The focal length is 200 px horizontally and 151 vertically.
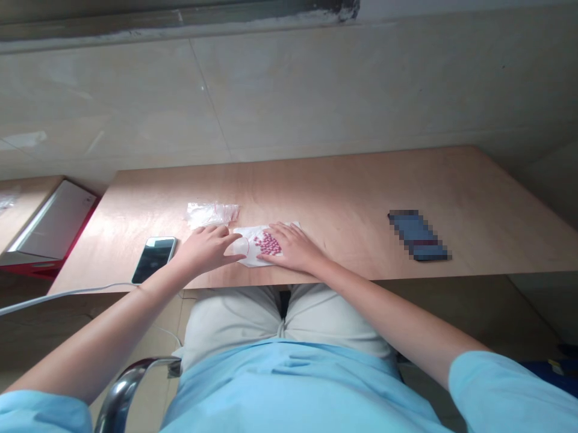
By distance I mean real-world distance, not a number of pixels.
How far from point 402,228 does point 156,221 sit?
654mm

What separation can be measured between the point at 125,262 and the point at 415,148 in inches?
37.62

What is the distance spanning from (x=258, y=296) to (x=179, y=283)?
0.227m

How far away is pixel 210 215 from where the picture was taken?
503 mm

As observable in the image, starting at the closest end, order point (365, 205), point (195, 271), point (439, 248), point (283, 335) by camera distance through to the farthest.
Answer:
point (195, 271) → point (283, 335) → point (439, 248) → point (365, 205)

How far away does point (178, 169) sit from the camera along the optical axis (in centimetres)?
62.7

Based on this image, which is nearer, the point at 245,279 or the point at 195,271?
the point at 195,271

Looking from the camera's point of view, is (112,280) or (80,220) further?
(80,220)

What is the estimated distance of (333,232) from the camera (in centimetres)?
50.1

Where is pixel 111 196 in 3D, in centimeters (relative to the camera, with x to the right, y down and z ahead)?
(-55.0, -8.3, 56.0)

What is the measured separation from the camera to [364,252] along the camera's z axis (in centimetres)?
47.1

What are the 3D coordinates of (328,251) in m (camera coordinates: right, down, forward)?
(0.092, 0.111, 0.470)

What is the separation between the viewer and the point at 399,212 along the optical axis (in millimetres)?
539

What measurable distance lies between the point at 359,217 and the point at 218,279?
0.400 metres

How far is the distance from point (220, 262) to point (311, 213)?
282mm

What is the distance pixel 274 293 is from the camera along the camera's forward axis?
0.532 m

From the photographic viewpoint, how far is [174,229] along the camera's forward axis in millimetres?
494

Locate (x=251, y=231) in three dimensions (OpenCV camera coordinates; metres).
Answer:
(-0.098, 0.051, 0.494)

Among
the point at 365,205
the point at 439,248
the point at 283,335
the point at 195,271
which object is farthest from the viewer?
the point at 365,205

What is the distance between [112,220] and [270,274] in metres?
0.488

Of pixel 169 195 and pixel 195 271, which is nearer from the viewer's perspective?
pixel 195 271

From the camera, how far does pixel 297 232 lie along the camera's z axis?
474 mm

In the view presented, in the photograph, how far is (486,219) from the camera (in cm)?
52.9
